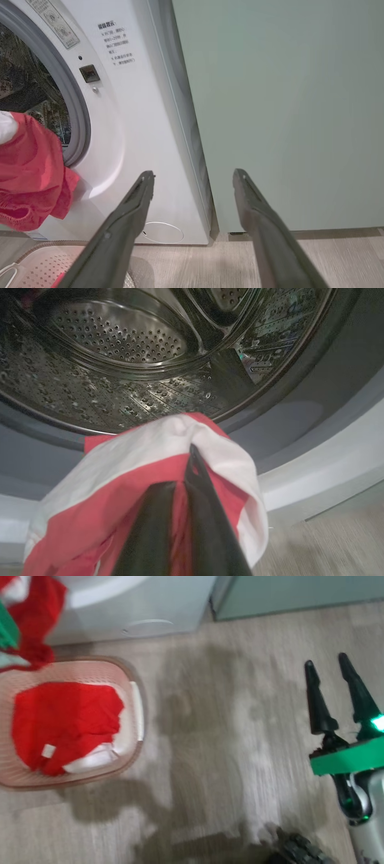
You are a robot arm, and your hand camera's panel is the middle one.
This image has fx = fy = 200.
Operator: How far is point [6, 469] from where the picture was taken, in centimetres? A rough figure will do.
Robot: Roughly 15 centimetres.
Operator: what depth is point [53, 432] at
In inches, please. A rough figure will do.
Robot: It's roughly 8 inches from the lens.
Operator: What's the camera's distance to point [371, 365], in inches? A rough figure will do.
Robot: The depth is 5 inches.
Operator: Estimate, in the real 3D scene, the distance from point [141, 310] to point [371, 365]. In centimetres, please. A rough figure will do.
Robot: 43 centimetres
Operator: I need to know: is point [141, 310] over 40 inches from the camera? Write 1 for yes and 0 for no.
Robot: 0
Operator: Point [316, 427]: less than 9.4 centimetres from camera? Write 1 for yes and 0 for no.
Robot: 0
